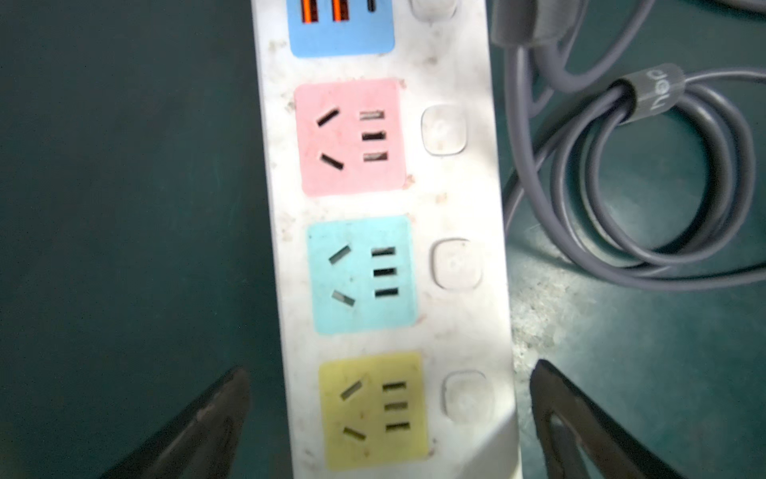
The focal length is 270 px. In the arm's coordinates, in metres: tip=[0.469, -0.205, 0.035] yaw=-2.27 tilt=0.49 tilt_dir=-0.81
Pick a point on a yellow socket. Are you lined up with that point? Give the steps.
Yellow socket: at (373, 409)
Spot straight below the gripper: (379, 383)
Offset right in the image: about -0.002 m
Offset up in the image: about -0.003 m
Image right, in the arm's axes = (cos(yaw), sin(yaw)) = (cos(-2.27), sin(-2.27)) = (-0.644, -0.765)
Image up, in the arm's axes = (-sin(yaw), cos(yaw)) = (0.765, -0.644)
Move = offset right * image right + offset up * image up = -0.002 * (-0.644, -0.765) + (-0.003) * (0.765, -0.644) = (-0.001, 0.003) m
Target = tip + move = (0.469, -0.205) + (-0.001, 0.003) = (0.468, -0.202) m
Length of the move = sqrt((-0.001)^2 + 0.003^2) = 0.003 m
Lined up (within 0.02 m)? 0.003 < 0.02, so yes
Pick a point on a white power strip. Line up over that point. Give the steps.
White power strip: at (457, 199)
Spot straight below the gripper: (379, 383)
Offset right in the image: about 0.026 m
Offset up in the image: about 0.060 m
Image right, in the arm's axes = (cos(yaw), sin(yaw)) = (cos(-2.27), sin(-2.27)) = (-0.644, -0.765)
Image up, in the arm's axes = (-sin(yaw), cos(yaw)) = (0.765, -0.644)
Move = offset right * image right + offset up * image up = 0.026 * (-0.644, -0.765) + 0.060 * (0.765, -0.644) = (0.029, -0.059) m
Target = tip + move = (0.469, -0.205) + (0.029, -0.059) = (0.498, -0.264) m
Length of the move = sqrt(0.029^2 + (-0.059)^2) = 0.066 m
Lined up to begin with (within 0.02 m)? 0.066 >= 0.02, so no
